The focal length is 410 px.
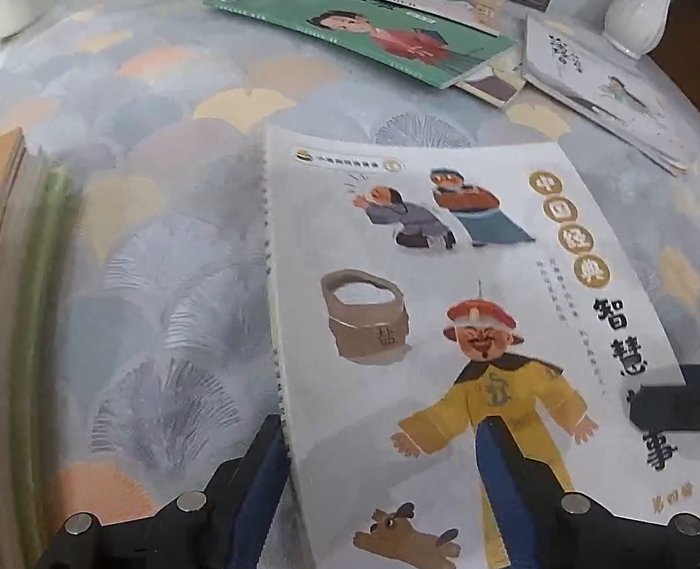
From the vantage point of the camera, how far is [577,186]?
0.203 meters

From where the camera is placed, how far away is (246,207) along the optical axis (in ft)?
0.561

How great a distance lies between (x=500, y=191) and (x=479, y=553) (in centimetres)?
16.4

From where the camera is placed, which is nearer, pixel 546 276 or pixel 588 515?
pixel 588 515

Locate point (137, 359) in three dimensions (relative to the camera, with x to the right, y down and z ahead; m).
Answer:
(-0.078, 0.026, 0.131)

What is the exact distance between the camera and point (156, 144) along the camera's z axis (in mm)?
186

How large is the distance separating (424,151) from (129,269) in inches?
6.08

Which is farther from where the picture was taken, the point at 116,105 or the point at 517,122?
the point at 517,122

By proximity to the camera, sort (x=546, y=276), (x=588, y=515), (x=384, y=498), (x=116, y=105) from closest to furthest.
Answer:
(x=588, y=515), (x=384, y=498), (x=546, y=276), (x=116, y=105)

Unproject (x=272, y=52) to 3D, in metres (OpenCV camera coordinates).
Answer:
(-0.055, -0.159, 0.241)

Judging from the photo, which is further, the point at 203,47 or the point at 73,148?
the point at 203,47

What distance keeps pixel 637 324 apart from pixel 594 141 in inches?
6.57

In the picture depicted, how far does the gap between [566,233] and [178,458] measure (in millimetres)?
194

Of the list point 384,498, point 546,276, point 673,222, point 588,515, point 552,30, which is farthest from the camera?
point 552,30

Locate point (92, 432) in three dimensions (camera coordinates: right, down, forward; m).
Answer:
(-0.093, 0.049, 0.115)

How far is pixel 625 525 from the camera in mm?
55

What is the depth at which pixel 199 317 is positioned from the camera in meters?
0.143

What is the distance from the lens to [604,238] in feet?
0.588

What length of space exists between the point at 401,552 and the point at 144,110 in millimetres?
247

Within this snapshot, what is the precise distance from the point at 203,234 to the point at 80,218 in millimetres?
67

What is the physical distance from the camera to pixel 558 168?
20.8 cm

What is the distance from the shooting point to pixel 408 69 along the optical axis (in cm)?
22.4

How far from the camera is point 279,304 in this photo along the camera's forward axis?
5.65 inches
